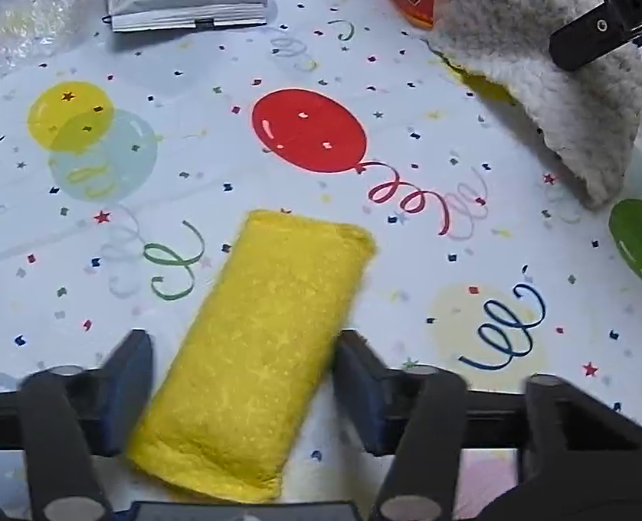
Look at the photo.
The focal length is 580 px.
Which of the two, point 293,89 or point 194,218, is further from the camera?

point 293,89

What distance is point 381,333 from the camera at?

around 17.6 centimetres

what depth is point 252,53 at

around 24.5 centimetres

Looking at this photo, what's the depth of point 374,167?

around 21.4 centimetres

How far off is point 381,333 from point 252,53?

around 14.3 centimetres

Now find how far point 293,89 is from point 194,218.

around 7.9 centimetres

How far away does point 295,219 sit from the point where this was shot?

around 17.8 centimetres

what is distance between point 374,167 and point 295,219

around 5.0 centimetres

